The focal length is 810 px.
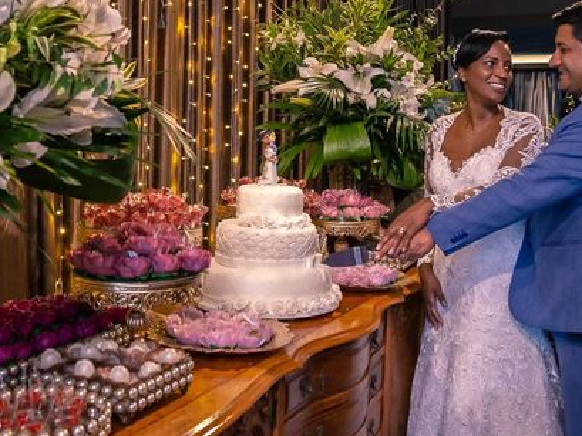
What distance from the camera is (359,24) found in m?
3.43

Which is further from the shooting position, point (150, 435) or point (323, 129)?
point (323, 129)

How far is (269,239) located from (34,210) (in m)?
0.79

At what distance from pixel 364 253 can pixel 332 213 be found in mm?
239

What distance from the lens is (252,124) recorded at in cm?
404

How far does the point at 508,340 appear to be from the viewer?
9.46 ft

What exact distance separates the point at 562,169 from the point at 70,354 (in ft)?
5.39

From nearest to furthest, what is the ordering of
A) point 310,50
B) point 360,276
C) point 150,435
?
1. point 150,435
2. point 360,276
3. point 310,50

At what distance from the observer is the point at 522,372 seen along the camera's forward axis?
2.89m

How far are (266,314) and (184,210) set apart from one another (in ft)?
1.52

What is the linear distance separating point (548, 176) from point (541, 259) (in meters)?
0.34

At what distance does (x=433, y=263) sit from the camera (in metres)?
3.16

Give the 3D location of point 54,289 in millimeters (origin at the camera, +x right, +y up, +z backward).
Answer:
(-783, -235, -2673)

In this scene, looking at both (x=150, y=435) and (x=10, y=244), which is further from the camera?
(x=10, y=244)

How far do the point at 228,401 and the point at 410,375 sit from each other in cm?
189

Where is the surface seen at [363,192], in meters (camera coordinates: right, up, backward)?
(0.35, 0.12, -3.87)

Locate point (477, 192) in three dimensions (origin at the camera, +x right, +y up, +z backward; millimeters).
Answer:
(661, 91, -2876)

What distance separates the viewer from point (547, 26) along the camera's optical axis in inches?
267

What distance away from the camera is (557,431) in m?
2.91

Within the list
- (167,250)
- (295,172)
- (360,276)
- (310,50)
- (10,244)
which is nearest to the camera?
(167,250)

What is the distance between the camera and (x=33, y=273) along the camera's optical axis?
2.59m

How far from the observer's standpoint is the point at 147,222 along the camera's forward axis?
2.19 m
